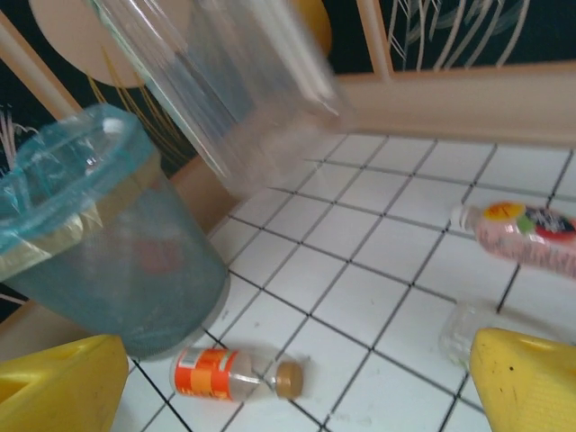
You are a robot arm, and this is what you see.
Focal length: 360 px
The sideways and vertical offset from the gripper's axis to the red-and-white label near (201, 373) is 10 centimeters left and 27 centimeters down.
Counting only the direction the gripper points, the red-and-white label near (201, 373) is ahead of the jaw tips by 22 centimeters.
With respect to the gripper tips, the lateral displacement of the pink bottle near (533, 236) is 26 centimeters right.
The pink bottle near (533, 236) is at a depth of 37 centimeters.
